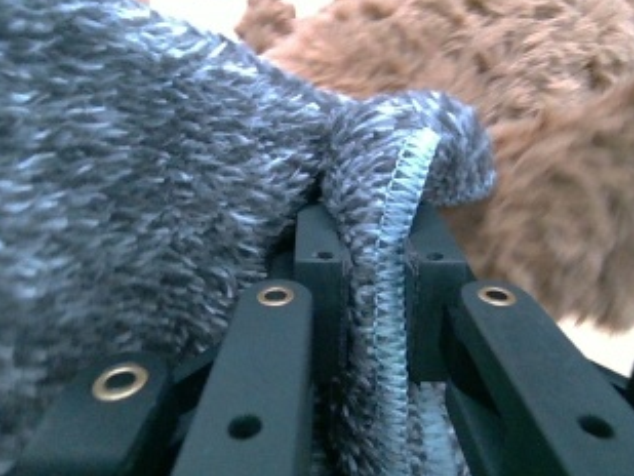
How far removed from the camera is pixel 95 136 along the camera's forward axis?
0.086 meters

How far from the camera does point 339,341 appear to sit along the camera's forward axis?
3.32 inches

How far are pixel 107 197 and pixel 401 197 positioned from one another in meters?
0.056

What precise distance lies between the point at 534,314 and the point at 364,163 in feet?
0.142

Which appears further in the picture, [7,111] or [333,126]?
[333,126]

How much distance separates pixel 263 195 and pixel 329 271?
0.026 meters

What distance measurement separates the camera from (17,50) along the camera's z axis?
8.1cm

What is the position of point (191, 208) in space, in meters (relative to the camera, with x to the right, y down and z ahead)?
(-0.026, -0.006, 0.092)

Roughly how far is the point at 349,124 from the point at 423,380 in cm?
5.5

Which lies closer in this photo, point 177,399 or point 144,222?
point 177,399

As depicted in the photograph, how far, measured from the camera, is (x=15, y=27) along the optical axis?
80 millimetres

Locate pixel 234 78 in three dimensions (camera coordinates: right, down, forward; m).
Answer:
(-0.017, -0.034, 0.095)

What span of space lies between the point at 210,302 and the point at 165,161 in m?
0.031

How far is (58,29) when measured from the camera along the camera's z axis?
82 millimetres

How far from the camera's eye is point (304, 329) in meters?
0.066

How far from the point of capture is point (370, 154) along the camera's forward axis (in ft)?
0.300

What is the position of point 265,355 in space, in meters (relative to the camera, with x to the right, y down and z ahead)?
(-0.007, 0.016, 0.061)

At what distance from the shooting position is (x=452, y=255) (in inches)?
3.13

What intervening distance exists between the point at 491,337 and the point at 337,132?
5.6 cm

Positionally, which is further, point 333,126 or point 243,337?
point 333,126

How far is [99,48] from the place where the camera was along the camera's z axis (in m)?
0.084
